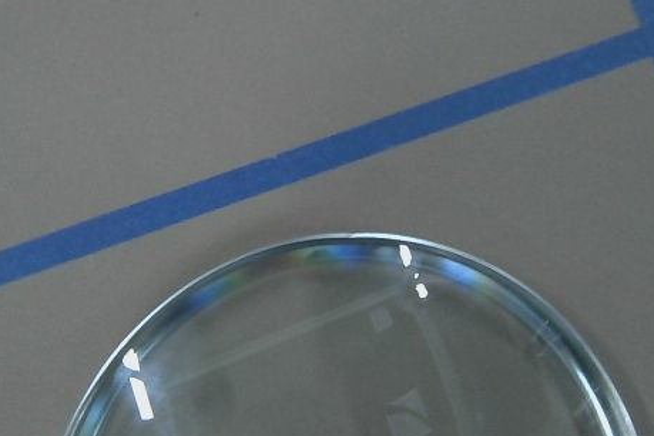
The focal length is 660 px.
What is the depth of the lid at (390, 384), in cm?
20.2
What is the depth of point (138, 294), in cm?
20.3
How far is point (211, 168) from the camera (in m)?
0.21
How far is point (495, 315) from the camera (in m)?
0.20
